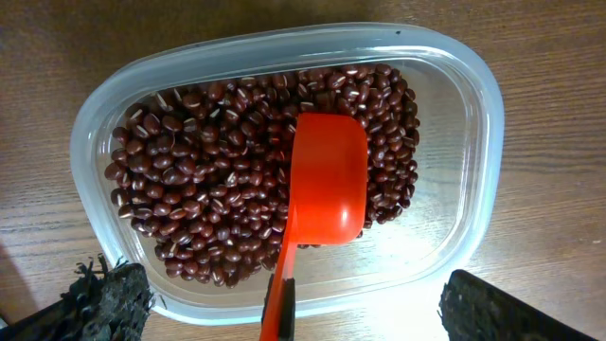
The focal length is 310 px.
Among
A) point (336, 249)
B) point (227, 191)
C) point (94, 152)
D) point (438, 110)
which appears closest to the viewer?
point (94, 152)

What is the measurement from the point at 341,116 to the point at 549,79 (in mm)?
148

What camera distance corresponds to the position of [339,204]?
0.120 metres

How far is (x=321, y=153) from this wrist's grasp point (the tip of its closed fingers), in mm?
49

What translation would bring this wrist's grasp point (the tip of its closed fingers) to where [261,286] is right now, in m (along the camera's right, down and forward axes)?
(-0.019, 0.025, 0.062)

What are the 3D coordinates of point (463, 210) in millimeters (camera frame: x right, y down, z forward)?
(73, 18, 136)

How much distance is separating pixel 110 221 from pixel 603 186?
0.307 m

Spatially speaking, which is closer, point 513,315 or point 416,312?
point 513,315

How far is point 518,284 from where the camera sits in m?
0.250

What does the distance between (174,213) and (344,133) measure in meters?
0.077

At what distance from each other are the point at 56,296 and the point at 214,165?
19.4 cm

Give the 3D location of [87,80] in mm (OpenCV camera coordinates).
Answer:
(-116, -49, 166)

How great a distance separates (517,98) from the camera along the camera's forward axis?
0.188 metres

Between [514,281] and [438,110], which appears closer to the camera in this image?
[438,110]

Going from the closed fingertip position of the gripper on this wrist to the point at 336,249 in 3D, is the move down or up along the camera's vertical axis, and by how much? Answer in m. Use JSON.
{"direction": "down", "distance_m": 0.023}

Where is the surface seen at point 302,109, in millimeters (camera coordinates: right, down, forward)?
(1, -26, 131)

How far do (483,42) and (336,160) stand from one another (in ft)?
0.412

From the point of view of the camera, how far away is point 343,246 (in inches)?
8.74

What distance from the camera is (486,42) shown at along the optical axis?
174 mm

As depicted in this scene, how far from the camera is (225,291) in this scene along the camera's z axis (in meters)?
0.151

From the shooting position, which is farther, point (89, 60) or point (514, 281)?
point (514, 281)

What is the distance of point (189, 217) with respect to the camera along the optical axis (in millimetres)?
132

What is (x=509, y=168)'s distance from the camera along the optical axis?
20.7cm

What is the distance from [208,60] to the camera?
103mm

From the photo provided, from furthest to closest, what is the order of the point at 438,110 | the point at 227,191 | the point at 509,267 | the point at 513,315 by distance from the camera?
the point at 509,267, the point at 438,110, the point at 227,191, the point at 513,315

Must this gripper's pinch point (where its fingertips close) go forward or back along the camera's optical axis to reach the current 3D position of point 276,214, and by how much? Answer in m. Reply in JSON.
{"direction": "forward", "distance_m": 0.046}

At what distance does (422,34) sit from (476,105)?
3.5 centimetres
